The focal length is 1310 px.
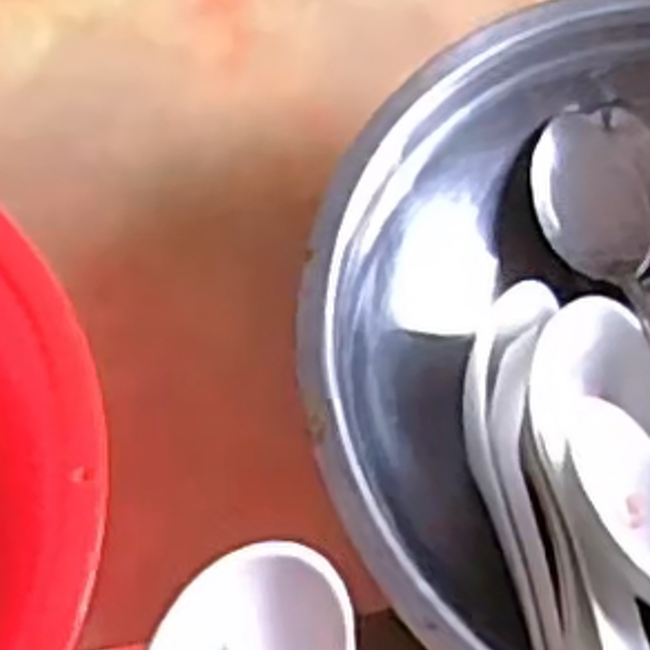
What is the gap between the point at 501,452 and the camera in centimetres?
39.9

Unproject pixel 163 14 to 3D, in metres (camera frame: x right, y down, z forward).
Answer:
(-0.063, -0.121, 0.510)

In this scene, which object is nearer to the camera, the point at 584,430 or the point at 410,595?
the point at 410,595

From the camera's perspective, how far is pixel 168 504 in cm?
41.6

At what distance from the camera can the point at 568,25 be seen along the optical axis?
428 millimetres

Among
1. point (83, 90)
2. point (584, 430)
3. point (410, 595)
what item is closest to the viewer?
point (410, 595)

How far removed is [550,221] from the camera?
44.1 centimetres

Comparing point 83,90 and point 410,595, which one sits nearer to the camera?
point 410,595

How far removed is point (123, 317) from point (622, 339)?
165mm

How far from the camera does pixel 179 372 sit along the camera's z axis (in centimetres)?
43.9

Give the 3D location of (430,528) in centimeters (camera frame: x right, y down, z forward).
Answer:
(3.1, 5.9, 38.1)

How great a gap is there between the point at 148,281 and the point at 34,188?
0.179 ft

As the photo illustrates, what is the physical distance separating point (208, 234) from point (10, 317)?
0.335 feet

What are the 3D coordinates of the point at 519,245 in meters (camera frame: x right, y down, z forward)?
(0.066, -0.027, 0.443)

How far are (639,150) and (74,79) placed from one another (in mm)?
210

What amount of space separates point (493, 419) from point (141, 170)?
0.527ft

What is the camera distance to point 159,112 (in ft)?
1.59

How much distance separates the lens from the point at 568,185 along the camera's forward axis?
44.3 centimetres

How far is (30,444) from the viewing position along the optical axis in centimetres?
37.6

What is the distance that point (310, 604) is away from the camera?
0.962 feet

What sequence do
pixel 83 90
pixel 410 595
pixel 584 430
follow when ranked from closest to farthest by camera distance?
pixel 410 595
pixel 584 430
pixel 83 90

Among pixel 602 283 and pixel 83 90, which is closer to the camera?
pixel 602 283

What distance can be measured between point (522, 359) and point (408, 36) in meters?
0.16
